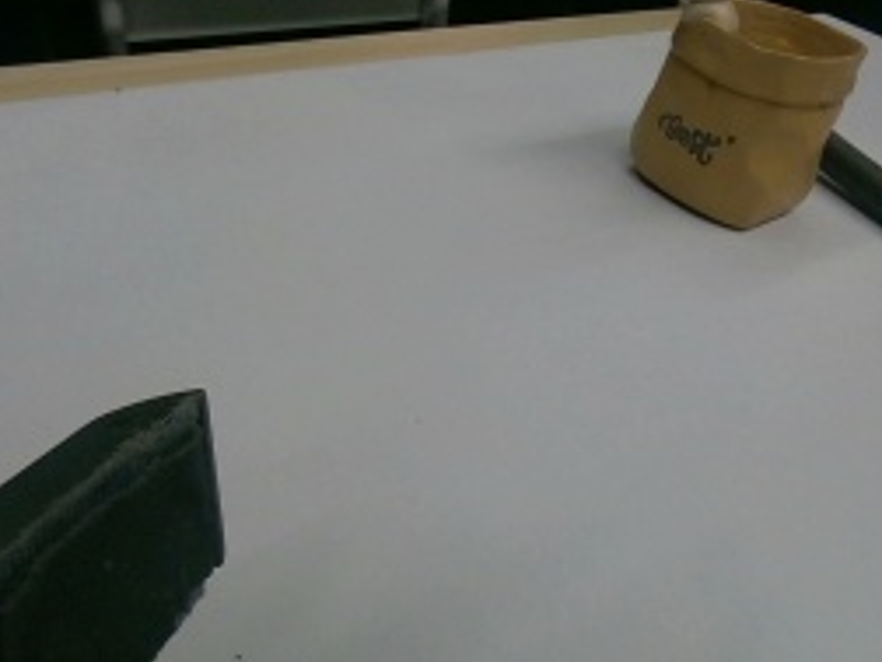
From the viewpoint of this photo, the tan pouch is 12 in away.
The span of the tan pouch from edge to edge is 3 in.
